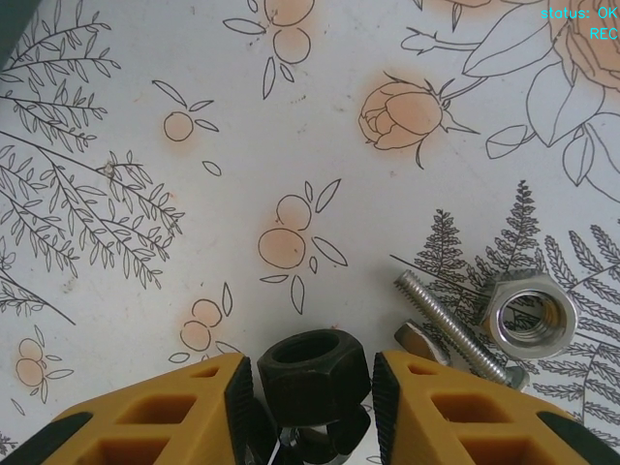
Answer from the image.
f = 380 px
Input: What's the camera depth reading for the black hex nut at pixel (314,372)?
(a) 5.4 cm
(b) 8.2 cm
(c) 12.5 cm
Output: (b) 8.2 cm
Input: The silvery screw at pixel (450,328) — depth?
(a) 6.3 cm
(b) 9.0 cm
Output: (b) 9.0 cm
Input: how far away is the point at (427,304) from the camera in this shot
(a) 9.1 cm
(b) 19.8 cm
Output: (a) 9.1 cm
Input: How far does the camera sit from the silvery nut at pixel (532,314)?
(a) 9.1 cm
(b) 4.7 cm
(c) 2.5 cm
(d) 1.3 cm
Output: (a) 9.1 cm
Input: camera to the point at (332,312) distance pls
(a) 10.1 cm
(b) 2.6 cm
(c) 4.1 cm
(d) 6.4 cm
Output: (a) 10.1 cm
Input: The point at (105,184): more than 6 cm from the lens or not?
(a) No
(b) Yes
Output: (b) Yes
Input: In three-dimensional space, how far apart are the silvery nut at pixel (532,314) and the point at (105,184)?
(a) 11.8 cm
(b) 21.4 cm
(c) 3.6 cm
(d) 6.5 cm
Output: (a) 11.8 cm
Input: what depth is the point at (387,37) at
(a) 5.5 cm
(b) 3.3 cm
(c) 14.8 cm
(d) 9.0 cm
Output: (d) 9.0 cm
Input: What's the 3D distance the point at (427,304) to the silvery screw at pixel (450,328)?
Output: 0.8 cm.
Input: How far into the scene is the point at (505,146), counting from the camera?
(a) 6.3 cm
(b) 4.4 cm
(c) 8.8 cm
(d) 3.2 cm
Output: (c) 8.8 cm
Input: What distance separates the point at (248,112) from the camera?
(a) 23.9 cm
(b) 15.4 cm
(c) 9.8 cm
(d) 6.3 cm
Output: (c) 9.8 cm
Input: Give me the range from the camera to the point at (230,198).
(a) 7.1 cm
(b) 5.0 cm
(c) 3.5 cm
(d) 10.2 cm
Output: (d) 10.2 cm
